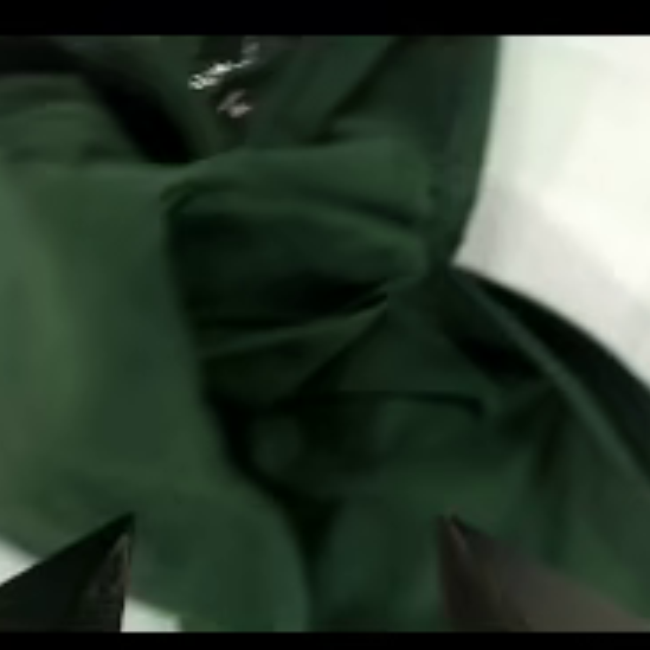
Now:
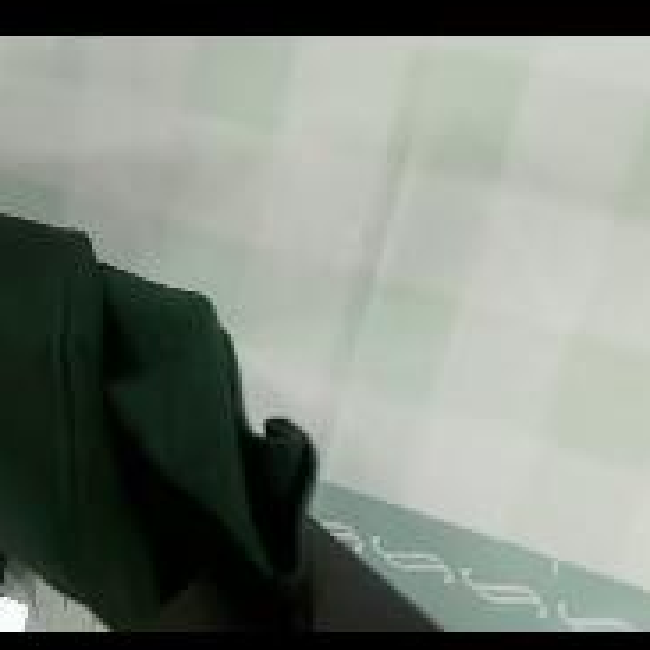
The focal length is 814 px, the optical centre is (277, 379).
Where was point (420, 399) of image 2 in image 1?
out of view
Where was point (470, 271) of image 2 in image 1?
out of view
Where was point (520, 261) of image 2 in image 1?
out of view
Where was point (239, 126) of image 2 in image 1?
out of view
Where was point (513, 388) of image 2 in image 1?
out of view
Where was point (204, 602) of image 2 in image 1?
on the gripper
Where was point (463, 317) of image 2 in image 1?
out of view
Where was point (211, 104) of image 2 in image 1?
out of view
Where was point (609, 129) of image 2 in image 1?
out of view
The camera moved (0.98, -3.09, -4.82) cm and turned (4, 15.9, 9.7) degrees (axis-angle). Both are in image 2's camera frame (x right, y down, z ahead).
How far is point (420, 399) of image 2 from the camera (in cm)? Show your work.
Same point in image 1: out of view, so can't triangulate
Depth ≈ 29.6 cm
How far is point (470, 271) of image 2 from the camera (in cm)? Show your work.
Same point in image 1: out of view, so can't triangulate
Depth ≈ 28.2 cm
